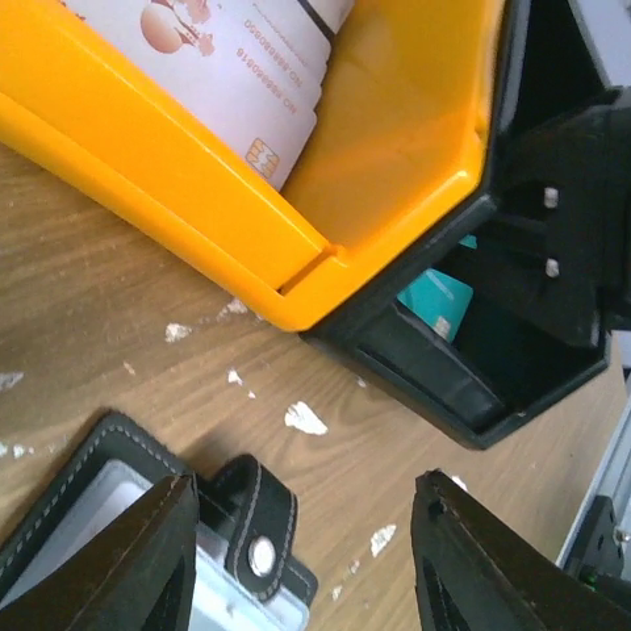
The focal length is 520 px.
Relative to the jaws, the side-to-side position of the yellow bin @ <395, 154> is 2.7 cm to the right.
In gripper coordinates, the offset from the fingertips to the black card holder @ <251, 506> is 1.4 cm to the left, 3.6 cm down and 3.5 cm forward.
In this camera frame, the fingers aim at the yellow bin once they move up.
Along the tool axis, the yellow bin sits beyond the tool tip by 8.4 cm.
